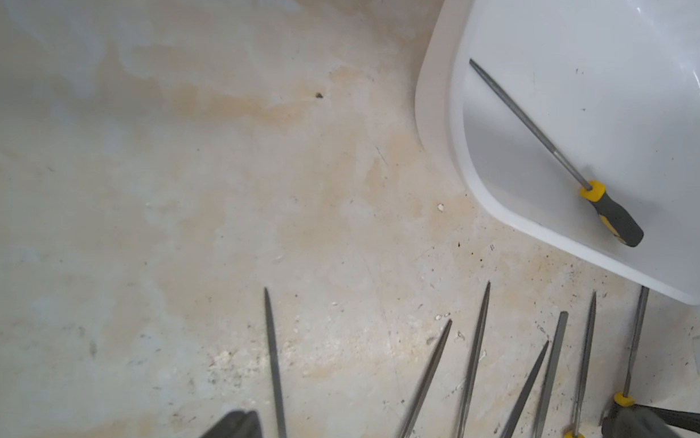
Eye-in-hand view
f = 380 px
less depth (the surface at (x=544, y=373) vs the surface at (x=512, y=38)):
the surface at (x=512, y=38)
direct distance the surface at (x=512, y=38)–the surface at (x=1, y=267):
23.8 centimetres
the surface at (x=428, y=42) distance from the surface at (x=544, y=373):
23.0 centimetres
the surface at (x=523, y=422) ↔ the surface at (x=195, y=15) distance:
30.5 centimetres
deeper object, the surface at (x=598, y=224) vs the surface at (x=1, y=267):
the surface at (x=598, y=224)
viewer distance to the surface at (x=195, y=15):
16.1 centimetres
